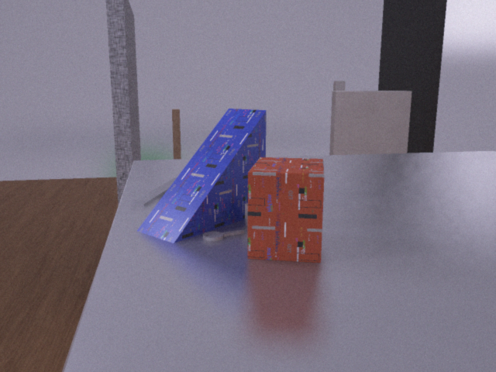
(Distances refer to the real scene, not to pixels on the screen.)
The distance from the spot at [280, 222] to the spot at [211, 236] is 4in.
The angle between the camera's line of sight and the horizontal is 12 deg.
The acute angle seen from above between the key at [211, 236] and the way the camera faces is 64 deg.
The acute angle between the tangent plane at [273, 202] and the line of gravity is 0 deg.
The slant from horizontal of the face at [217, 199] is 90 deg.
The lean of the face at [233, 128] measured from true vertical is 50 deg.
